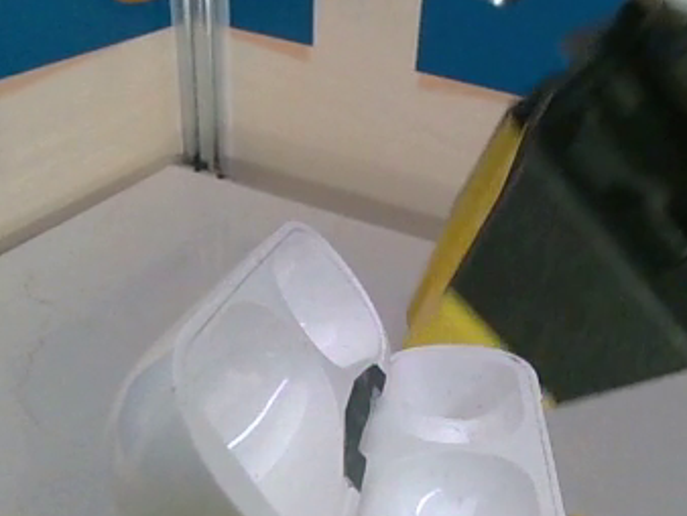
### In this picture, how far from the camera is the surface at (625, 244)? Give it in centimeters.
15.3 cm

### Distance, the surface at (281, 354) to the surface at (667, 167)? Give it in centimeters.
10.0 cm

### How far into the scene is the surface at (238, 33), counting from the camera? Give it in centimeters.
82.7 cm

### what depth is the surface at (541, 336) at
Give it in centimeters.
16.1 cm

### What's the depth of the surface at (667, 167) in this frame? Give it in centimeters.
14.8 cm

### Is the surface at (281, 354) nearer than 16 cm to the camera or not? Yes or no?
Yes

